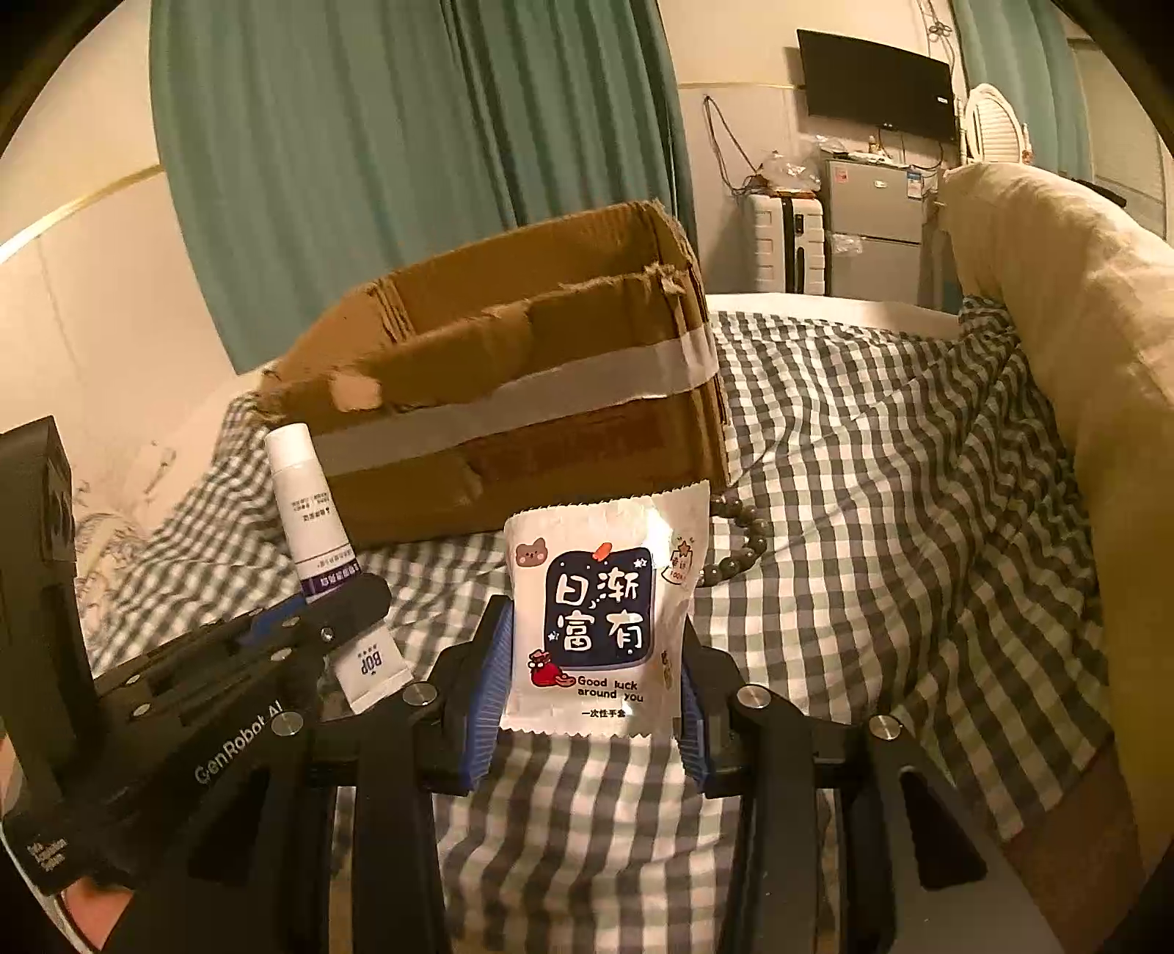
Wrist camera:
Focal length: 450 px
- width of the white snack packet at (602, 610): 4.5cm.
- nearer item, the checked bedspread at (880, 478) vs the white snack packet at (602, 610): The white snack packet.
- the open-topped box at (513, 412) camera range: 22.2cm.
